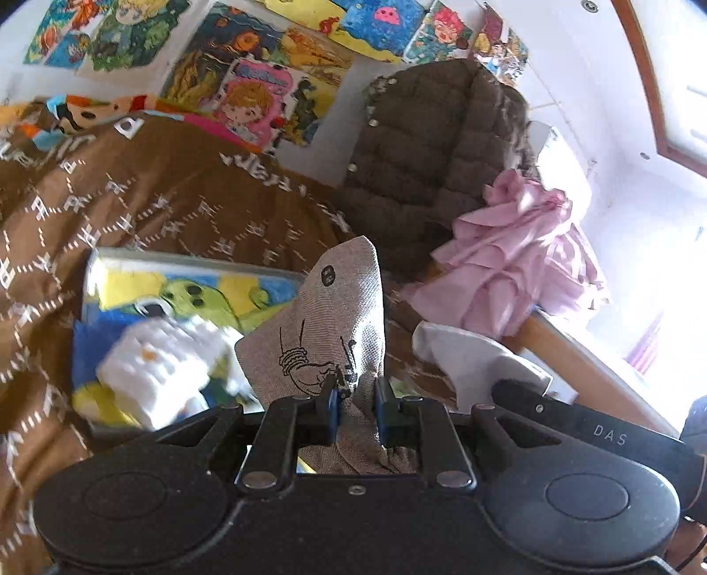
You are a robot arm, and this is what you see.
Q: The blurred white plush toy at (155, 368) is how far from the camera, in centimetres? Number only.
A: 23
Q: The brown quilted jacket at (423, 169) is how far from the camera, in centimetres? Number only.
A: 77
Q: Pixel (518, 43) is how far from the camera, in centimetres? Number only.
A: 108
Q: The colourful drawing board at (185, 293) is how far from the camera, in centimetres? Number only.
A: 42
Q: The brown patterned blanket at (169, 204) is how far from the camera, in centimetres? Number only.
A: 45
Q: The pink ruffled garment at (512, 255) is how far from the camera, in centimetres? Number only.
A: 57
